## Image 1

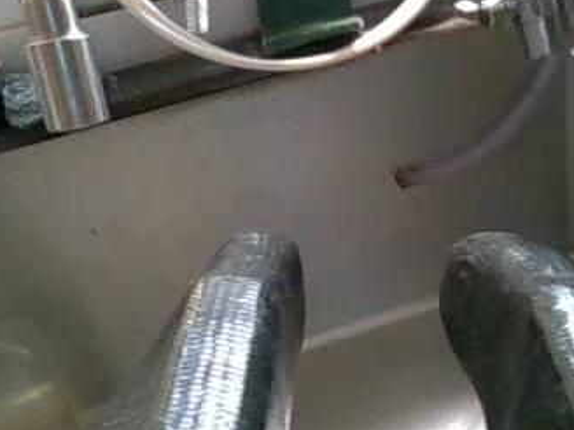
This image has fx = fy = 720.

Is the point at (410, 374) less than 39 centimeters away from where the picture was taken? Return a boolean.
False
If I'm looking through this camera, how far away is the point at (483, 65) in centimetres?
The camera is 47.6 centimeters from the point at (483, 65).
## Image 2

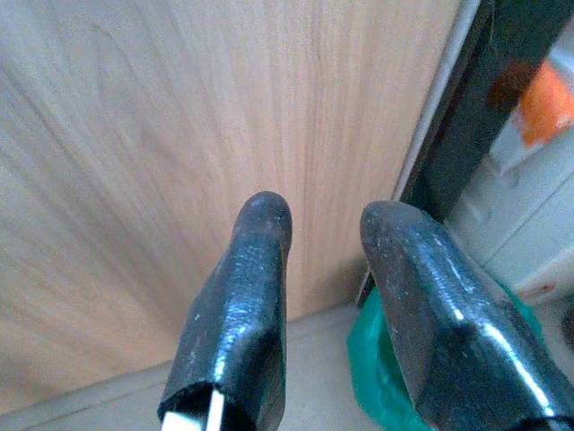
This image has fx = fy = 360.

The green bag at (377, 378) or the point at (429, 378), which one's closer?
The point at (429, 378) is nearer the lens.
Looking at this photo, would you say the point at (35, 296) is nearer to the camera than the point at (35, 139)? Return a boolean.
False
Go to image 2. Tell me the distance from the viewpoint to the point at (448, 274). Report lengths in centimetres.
It's 6.2 centimeters away.
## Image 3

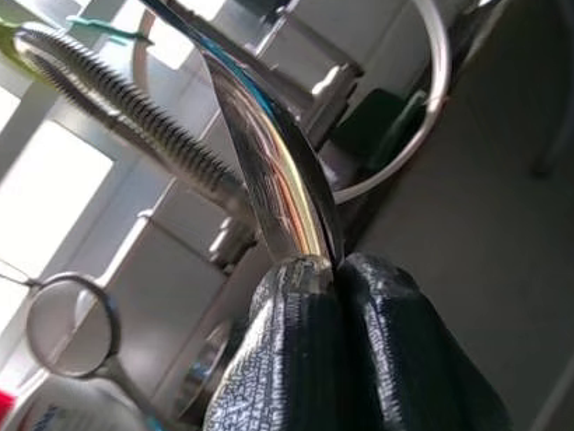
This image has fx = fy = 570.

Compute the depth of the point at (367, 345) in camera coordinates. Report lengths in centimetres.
It's roughly 7.0 centimeters from the lens.
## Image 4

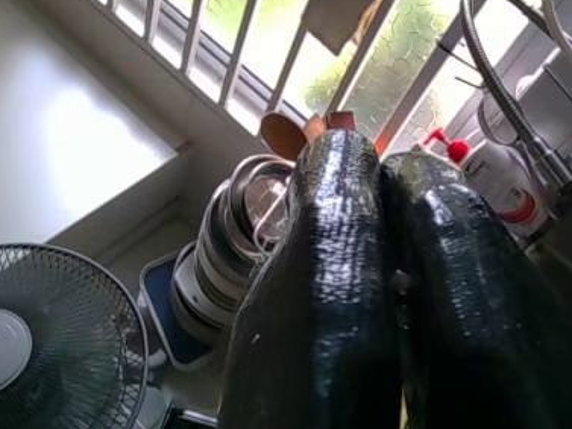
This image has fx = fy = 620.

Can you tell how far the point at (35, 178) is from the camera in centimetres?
Roughly 120.2 centimeters from the viewpoint.
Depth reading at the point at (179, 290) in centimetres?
108.8 centimeters.
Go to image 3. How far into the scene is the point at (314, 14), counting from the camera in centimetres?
It's roughly 47.2 centimeters from the lens.
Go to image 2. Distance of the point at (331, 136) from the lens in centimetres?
Approximately 34.9 centimeters.
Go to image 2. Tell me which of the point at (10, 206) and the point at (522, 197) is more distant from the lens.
The point at (522, 197), it's more distant.
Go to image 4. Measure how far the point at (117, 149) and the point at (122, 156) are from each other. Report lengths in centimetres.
About 1.8 centimeters, straight-line.
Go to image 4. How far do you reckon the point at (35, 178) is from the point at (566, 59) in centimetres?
About 97.7 centimeters, straight-line.
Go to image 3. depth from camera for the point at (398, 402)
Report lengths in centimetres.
Around 6.1 centimeters.
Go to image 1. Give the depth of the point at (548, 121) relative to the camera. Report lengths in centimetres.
About 50.5 centimeters from the camera.
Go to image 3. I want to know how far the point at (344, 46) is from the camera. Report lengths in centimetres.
Roughly 47.5 centimeters from the viewpoint.
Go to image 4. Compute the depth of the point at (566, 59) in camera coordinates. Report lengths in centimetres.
Maybe 58.9 centimeters.
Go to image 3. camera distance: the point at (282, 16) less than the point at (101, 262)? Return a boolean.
True
